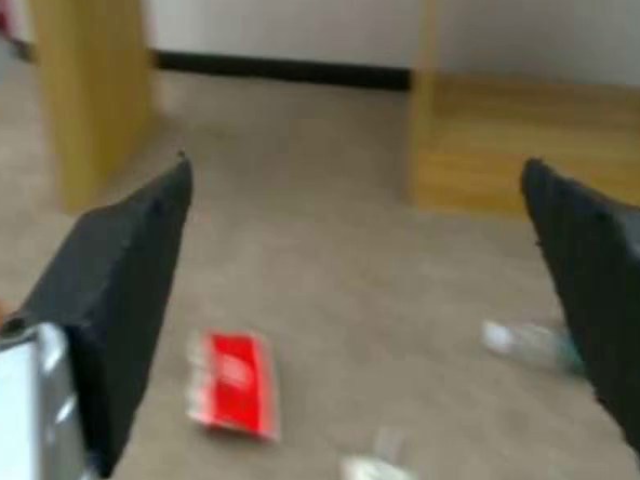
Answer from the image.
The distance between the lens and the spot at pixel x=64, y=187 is 98.5 centimeters.
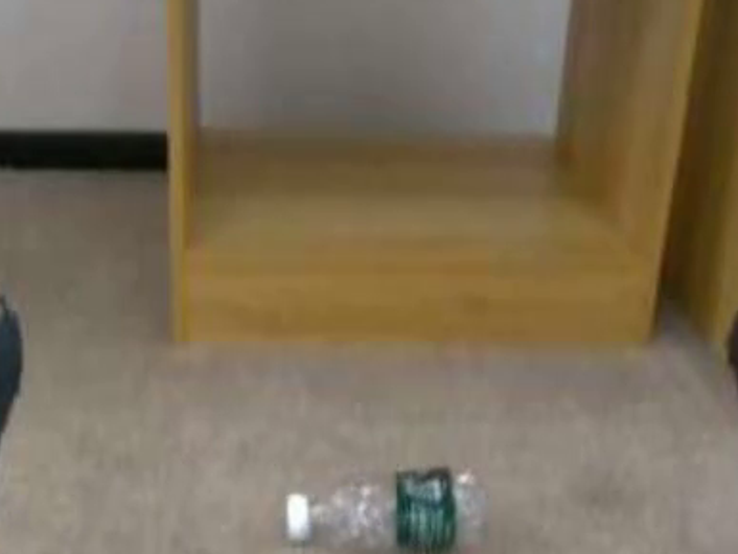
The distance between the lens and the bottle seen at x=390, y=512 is 80.3 centimeters.
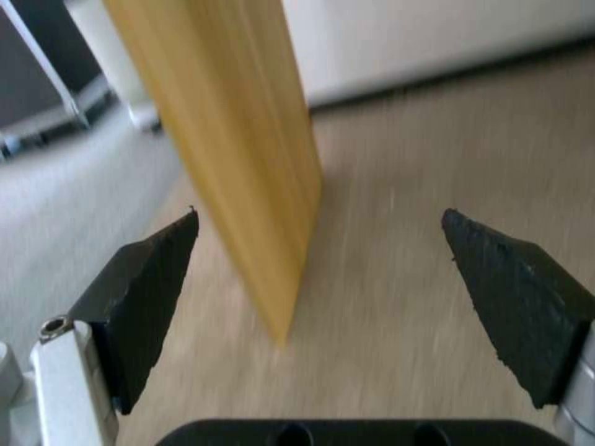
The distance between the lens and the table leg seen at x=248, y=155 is 42.2 centimeters.
